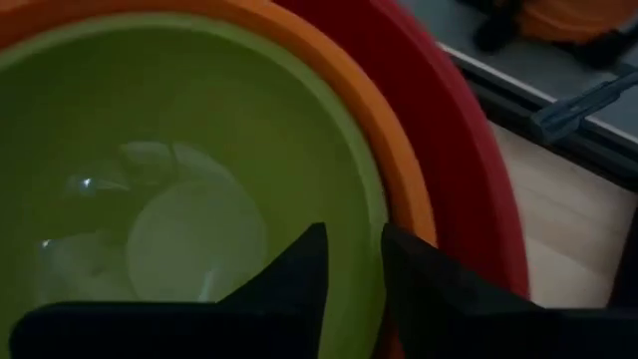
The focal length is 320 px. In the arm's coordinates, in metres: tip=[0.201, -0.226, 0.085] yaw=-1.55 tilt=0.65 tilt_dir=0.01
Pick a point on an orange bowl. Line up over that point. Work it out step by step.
Orange bowl: at (404, 165)
Where the gripper would land: (348, 239)
Error right in the image ≈ 0.017 m
Error up in the image ≈ 0.022 m
Image right, in the arm's axes = (cos(yaw), sin(yaw)) = (cos(-1.55), sin(-1.55)) = (0.021, -1.000)
Image up, in the arm's axes = (-sin(yaw), cos(yaw)) = (1.000, 0.021)
Move = error right × image right + error up × image up = 0.017 × (0.021, -1.000) + 0.022 × (1.000, 0.021) = (0.022, -0.017) m
Goal = tip + move = (0.201, -0.226) + (0.022, -0.017) = (0.223, -0.243) m
Distance to move = √(0.022² + (-0.017)²) = 0.028 m
Lined up before moving (within 0.02 m)? 0.028 ≥ 0.02, so no
